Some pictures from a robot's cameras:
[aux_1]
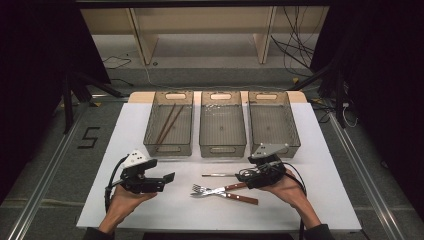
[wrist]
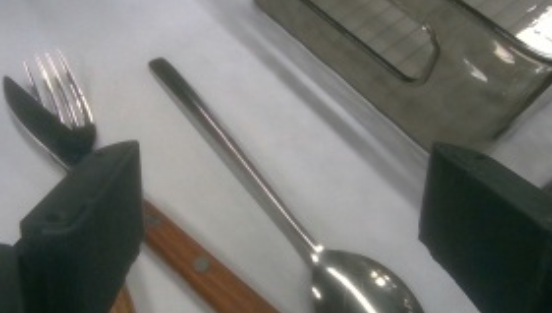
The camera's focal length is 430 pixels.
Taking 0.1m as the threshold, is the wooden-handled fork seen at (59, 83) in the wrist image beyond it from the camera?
Yes.
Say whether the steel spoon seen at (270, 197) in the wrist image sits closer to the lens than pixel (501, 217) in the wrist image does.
No.
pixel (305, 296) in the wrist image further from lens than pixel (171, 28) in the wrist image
No.
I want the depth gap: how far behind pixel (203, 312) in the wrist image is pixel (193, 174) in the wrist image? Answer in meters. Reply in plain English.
Subtracting the depth of pixel (203, 312) in the wrist image from that of pixel (193, 174) in the wrist image gives 0.027m.
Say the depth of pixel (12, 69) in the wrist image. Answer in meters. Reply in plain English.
The depth at pixel (12, 69) in the wrist image is 0.220m.
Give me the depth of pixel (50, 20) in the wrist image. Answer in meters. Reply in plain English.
The range from the camera to pixel (50, 20) in the wrist image is 0.237m.
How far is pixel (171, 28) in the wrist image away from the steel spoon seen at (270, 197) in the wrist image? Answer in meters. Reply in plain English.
As the crow flies, pixel (171, 28) in the wrist image to the steel spoon seen at (270, 197) in the wrist image is 0.116m.
